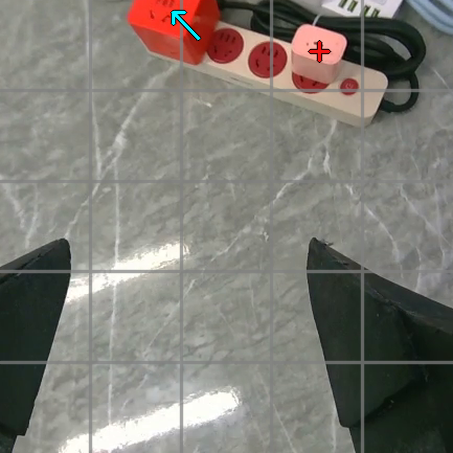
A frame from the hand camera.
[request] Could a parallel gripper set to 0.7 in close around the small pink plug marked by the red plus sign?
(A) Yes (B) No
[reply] B
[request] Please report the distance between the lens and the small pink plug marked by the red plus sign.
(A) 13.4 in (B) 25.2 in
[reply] A
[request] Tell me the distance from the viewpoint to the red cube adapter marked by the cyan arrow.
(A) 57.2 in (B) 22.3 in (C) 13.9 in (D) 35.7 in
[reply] C
